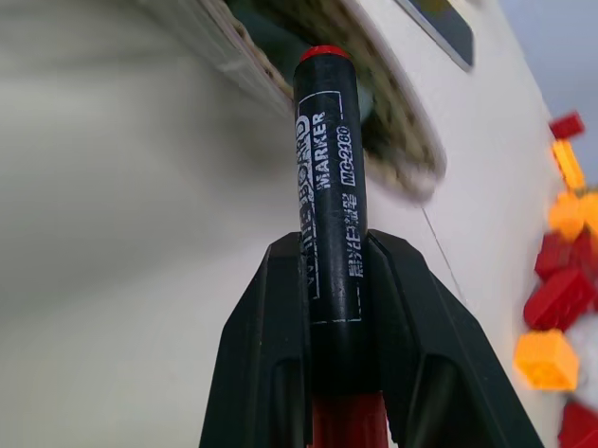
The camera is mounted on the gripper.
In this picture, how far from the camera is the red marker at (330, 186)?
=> The depth is 9.0 centimetres.
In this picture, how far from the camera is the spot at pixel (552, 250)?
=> The depth is 36.3 centimetres.
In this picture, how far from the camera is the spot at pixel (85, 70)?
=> The depth is 14.9 centimetres.
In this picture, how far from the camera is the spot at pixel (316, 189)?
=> The depth is 9.1 centimetres.
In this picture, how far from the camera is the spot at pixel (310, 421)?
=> The depth is 6.3 centimetres.
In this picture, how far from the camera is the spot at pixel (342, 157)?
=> The depth is 9.3 centimetres.
